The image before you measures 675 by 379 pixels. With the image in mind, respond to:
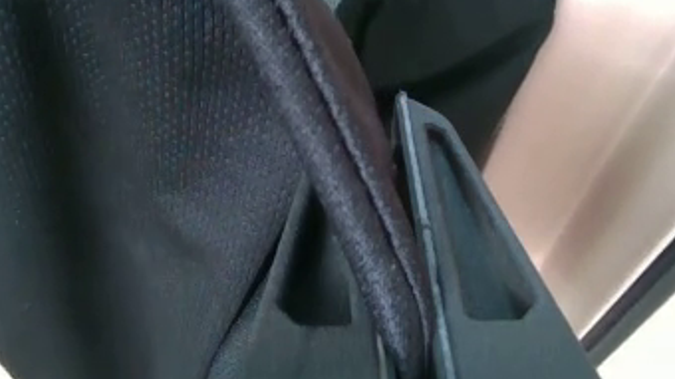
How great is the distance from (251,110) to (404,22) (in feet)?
1.429

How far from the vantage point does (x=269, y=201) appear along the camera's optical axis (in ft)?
0.387

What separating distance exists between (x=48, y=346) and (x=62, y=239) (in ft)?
0.147

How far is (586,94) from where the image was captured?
2.123 ft

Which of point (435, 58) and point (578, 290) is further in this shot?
point (578, 290)

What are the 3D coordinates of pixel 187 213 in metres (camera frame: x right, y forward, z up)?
(-0.031, 0.132, -0.005)

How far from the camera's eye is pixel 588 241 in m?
0.757

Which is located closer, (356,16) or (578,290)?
(356,16)

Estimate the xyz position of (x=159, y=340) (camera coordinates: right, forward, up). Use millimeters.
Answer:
(-43, 157, -36)

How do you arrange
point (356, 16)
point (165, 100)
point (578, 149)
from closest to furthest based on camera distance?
point (165, 100), point (356, 16), point (578, 149)

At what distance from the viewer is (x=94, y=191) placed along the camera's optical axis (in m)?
0.142

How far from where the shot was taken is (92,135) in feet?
0.433

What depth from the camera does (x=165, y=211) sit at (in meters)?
0.135

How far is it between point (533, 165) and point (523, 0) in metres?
0.304

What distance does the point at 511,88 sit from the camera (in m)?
0.563

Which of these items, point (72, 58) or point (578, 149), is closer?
point (72, 58)

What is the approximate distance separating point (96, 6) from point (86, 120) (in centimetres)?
2.8

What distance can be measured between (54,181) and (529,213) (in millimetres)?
745

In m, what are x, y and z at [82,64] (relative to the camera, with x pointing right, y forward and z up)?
(-0.049, 0.121, 0.024)

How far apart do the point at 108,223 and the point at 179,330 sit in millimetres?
29

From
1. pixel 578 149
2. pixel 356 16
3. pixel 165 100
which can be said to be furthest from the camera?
pixel 578 149

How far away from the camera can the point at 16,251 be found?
6.04 inches

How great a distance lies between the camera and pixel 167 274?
145 mm
